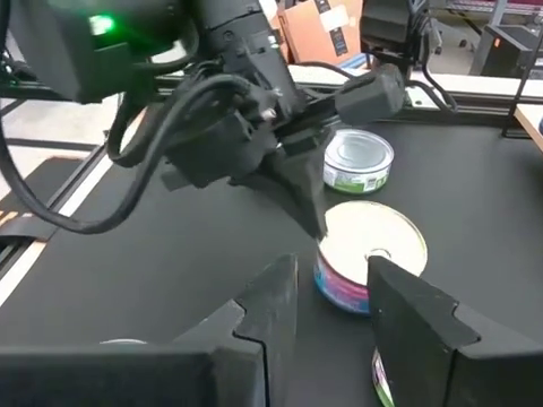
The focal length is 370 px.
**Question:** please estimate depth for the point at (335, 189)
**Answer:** About 15.7 inches from the camera.

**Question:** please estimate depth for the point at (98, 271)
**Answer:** About 12.9 inches from the camera.

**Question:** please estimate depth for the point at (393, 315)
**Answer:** About 3.2 inches from the camera.

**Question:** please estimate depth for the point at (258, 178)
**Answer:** About 10.1 inches from the camera.

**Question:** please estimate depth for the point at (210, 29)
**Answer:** About 8.5 inches from the camera.

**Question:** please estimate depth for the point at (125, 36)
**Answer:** About 7.0 inches from the camera.

